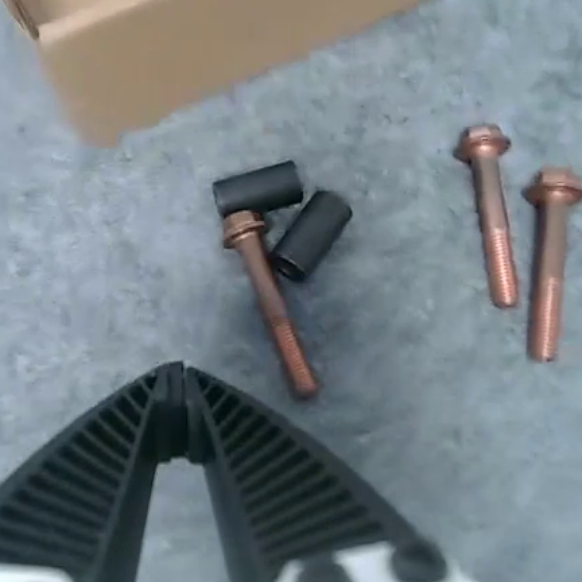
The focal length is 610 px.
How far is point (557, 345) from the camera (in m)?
0.23
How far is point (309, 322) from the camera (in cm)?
23.8
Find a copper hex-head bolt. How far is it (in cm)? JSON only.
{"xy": [482, 143], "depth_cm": 24.6}
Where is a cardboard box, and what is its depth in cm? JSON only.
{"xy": [140, 35], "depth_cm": 22.8}
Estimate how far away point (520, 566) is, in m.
0.20
